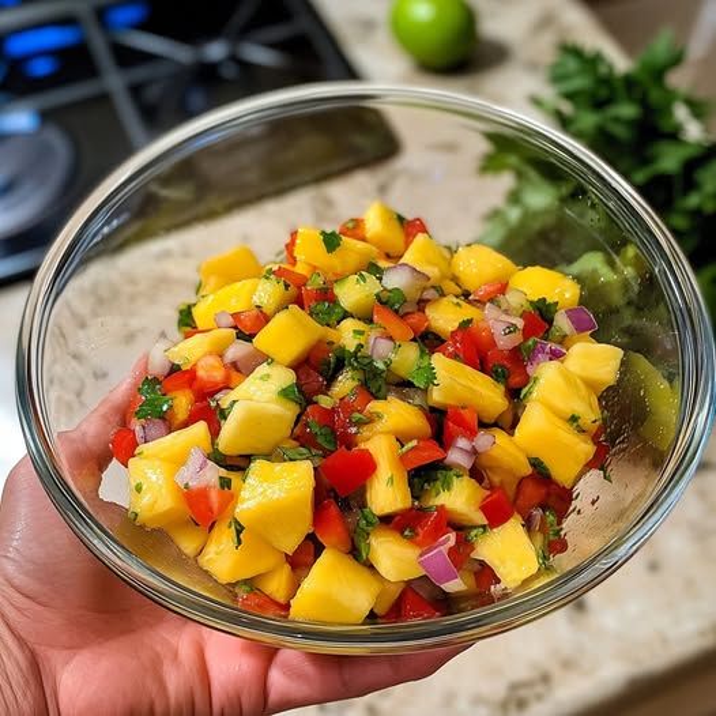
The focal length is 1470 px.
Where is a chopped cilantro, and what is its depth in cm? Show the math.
Position in the image: (151, 399)
Opposite edges: (151, 417), (153, 377)
Size in pixels = sqrt((153 - 151)^2 + (417 - 377)^2) = 40 px
Physical size ≈ 1.2 cm
Depth = focal length * physical size / size in pixels = 1470 * 1.2 / 40 = 44.1 cm
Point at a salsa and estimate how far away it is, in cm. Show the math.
Position in the image: (369, 422)
Opposite edges: (120, 459), (614, 381)
Size in pixels = sqrt((614 - 120)^2 + (459 - 381)^2) = 500 px
Physical size ≈ 14.5 cm
Depth = focal length * physical size / size in pixels = 1470 * 14.5 / 500 = 42.6 cm
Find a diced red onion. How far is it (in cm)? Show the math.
Position in the image: (441, 565)
Opposite edges: (434, 543), (451, 591)
Size in pixels = sqrt((451 - 434)^2 + (591 - 543)^2) = 51 px
Physical size ≈ 1.4 cm
Depth = focal length * physical size / size in pixels = 1470 * 1.4 / 51 = 40.4 cm
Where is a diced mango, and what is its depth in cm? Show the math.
Position in the image: (278, 501)
Opposite edges: (275, 463), (282, 550)
Size in pixels = sqrt((282 - 275)^2 + (550 - 463)^2) = 87 px
Physical size ≈ 2.4 cm
Depth = focal length * physical size / size in pixels = 1470 * 2.4 / 87 = 40.6 cm
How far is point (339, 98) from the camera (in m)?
0.538
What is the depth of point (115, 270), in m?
0.541
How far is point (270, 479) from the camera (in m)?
0.408
